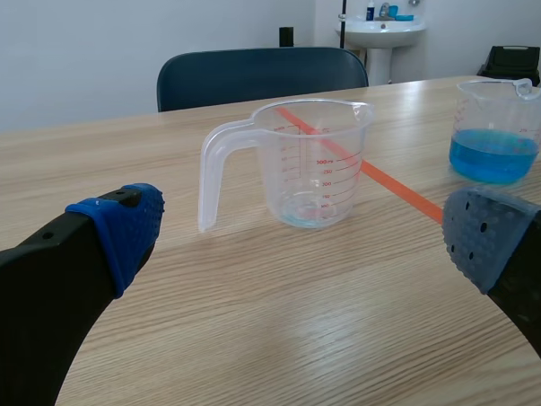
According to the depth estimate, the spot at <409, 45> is 85 inches from the camera.
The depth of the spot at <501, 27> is 82 inches.
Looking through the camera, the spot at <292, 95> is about 29 inches away.
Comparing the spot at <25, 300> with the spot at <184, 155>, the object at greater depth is the spot at <184, 155>.
